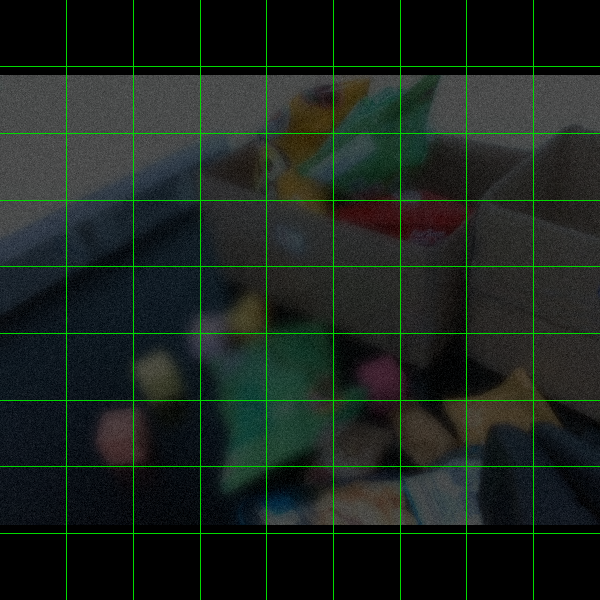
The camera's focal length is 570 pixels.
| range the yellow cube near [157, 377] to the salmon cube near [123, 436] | 7.5 centimeters |
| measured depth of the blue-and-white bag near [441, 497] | 41.8 centimeters |
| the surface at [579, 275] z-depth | 44.1 centimeters |
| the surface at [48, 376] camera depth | 63.2 centimeters |
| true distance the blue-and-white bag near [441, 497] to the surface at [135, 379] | 35.0 centimeters |
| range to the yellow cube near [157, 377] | 57.5 centimeters |
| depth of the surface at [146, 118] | 99.4 centimeters |
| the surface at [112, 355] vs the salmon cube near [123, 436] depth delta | 12.8 centimeters |
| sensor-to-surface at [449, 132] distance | 67.0 centimeters |
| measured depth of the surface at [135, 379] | 61.8 centimeters |
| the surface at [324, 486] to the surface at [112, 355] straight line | 32.2 centimeters |
